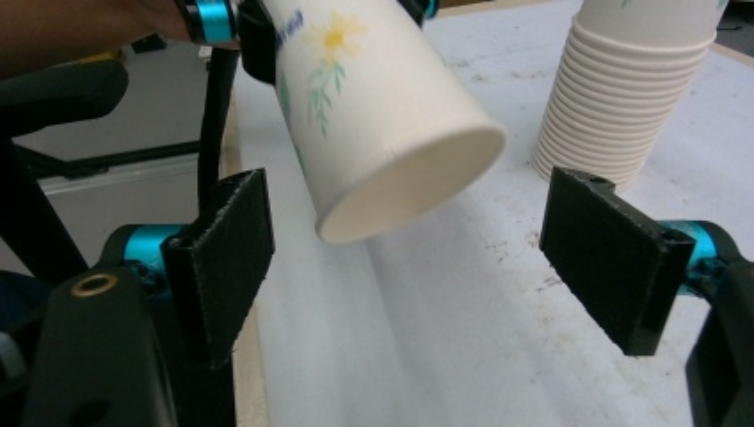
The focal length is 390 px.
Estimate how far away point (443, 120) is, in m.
0.097
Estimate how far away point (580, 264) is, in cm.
9.5
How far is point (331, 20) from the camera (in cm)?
11.3
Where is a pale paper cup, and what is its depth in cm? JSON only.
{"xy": [397, 137], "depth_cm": 9.6}
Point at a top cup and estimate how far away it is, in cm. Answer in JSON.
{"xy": [653, 24], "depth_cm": 19.1}
